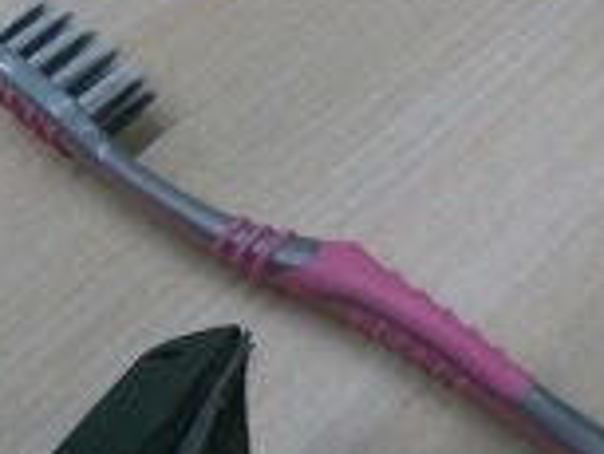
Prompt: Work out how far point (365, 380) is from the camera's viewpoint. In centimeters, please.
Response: 13.0 cm

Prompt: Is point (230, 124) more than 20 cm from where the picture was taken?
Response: no

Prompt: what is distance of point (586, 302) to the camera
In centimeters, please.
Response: 13.2 cm

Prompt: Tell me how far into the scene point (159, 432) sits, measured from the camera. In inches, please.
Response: 2.9 in

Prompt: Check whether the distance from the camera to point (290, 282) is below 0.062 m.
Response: no

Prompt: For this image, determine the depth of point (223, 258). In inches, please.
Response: 5.4 in

